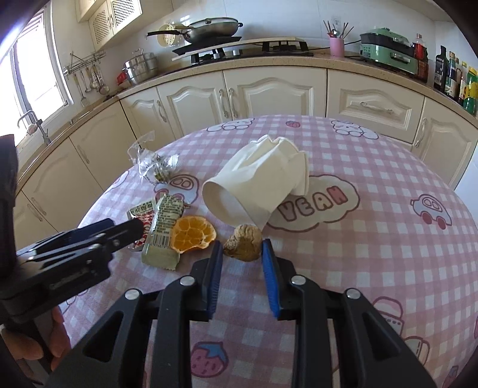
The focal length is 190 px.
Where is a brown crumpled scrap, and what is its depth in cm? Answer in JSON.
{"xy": [243, 238], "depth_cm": 11.9}
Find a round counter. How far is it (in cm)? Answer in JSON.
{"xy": [388, 238], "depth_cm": 11.9}
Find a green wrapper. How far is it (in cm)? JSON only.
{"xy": [164, 235], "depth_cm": 14.6}
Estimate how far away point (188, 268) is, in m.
0.14
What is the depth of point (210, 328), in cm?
10.2
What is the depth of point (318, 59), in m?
0.45
